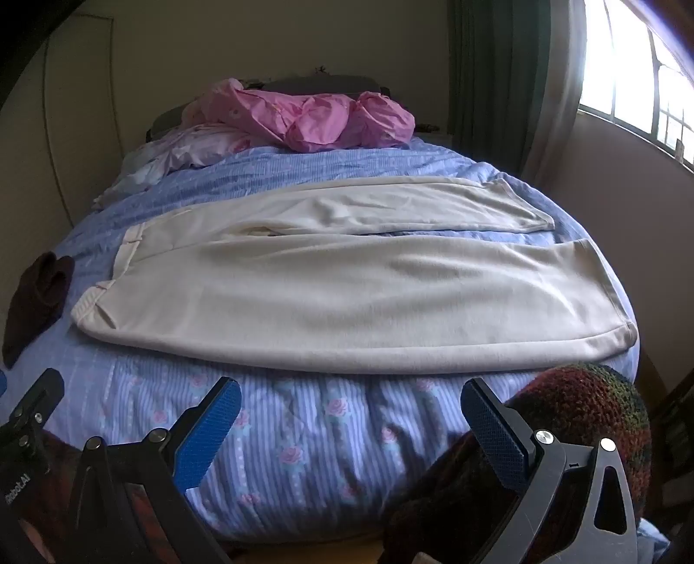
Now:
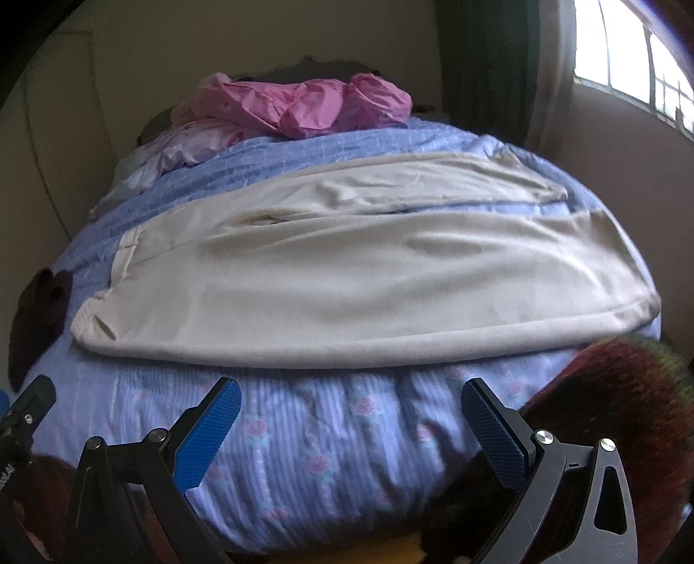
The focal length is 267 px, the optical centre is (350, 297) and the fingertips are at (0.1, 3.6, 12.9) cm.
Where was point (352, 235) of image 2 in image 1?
[340, 253]
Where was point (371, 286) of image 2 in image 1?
[353, 301]
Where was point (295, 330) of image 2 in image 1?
[282, 335]
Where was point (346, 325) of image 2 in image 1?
[328, 334]
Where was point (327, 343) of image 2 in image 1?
[309, 349]
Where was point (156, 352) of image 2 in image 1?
[153, 343]
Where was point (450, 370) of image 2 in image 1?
[416, 382]
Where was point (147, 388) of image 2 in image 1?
[142, 376]
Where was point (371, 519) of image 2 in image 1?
[336, 511]
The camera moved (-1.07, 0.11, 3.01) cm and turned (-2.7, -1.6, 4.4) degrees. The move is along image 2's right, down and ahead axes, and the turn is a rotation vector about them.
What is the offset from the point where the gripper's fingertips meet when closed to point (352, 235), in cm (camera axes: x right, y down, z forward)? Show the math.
In image 1: (340, 253)
Lens distortion: small
With the camera's turn undone = (340, 253) rotated by (2.7, 1.6, -4.4) degrees = (344, 241)
Parallax in x = 344 - 352 = -8 px, too small to triangulate
Estimated depth ≈ 31.8 cm
Right of the camera = (x - centre x) * depth / focal length = (352 - 350) * 31.8 / 267 = 0.2 cm
Down from the camera = (y - centre y) * depth / focal length = (235 - 297) * 31.8 / 267 = -7.4 cm
From the fingertips = (right, down, depth) - fingertips = (0.2, -7.4, 31.8) - (0.1, 3.6, 12.9) = (0.1, -11.0, 18.9) cm
If I closed now, would that point be between the fingertips? no
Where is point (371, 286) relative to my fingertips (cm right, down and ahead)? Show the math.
In image 1: (353, 301)
Lens distortion: too large to triangulate
Estimated depth ≈ 28.6 cm
Right of the camera = (x - centre x) * depth / focal length = (371 - 350) * 28.6 / 267 = 2.2 cm
Down from the camera = (y - centre y) * depth / focal length = (286 - 297) * 28.6 / 267 = -1.2 cm
From the fingertips = (right, down, depth) - fingertips = (2.2, -1.2, 28.6) - (0.1, 3.6, 12.9) = (2.1, -4.8, 15.7) cm
If I closed now, would that point be between the fingertips? no
